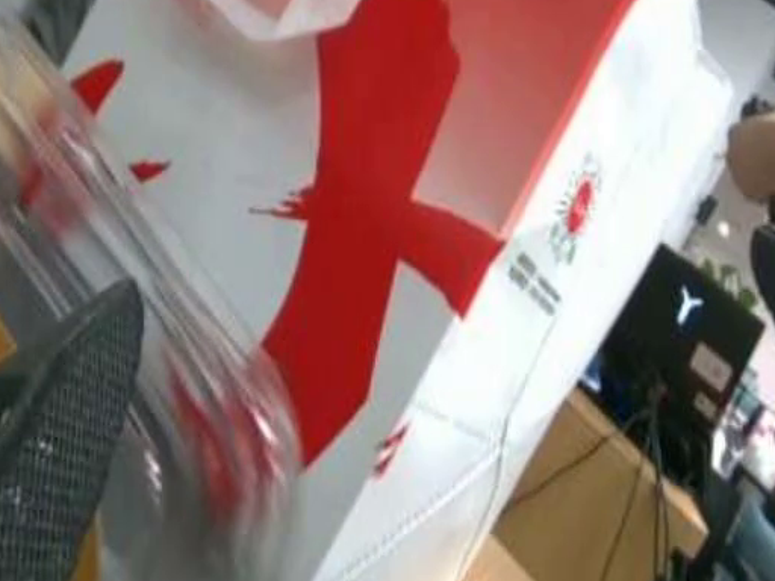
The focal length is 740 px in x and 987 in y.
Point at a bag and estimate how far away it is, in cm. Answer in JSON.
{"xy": [388, 53], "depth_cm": 33.3}
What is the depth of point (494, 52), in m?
0.315
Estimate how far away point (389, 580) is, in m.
0.360
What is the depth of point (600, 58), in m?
0.303
